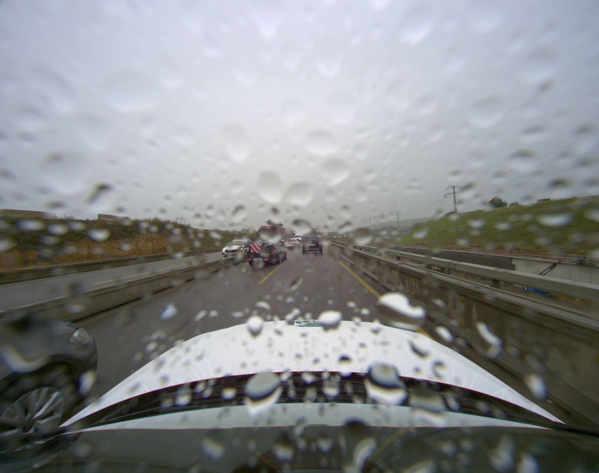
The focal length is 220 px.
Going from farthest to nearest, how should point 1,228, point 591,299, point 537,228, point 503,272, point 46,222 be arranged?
point 537,228 > point 591,299 > point 46,222 > point 1,228 > point 503,272

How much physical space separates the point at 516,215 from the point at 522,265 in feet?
95.3

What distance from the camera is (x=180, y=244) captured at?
100ft

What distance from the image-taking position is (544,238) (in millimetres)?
44469

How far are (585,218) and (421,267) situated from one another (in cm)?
6142

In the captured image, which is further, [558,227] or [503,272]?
[558,227]

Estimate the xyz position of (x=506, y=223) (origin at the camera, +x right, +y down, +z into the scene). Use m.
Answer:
(55.86, -3.26, 61.78)

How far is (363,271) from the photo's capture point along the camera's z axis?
872cm

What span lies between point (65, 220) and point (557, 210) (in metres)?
84.6

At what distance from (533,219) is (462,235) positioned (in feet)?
78.8

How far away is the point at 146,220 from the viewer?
28.0 metres

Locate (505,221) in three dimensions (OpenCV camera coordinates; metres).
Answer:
(57.00, -3.84, 63.14)

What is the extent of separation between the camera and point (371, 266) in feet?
26.4

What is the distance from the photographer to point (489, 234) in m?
62.8

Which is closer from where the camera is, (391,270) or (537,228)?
(391,270)

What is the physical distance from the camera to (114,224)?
24365 mm

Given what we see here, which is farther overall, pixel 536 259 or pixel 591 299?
pixel 536 259

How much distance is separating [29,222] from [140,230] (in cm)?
866

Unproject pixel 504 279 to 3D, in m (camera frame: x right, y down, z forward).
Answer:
(2.98, 0.65, 3.33)

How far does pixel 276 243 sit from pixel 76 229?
2247cm

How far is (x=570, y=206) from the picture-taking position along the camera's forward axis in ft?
158

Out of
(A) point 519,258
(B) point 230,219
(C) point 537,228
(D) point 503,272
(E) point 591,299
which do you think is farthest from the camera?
(C) point 537,228

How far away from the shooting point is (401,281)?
5203 mm
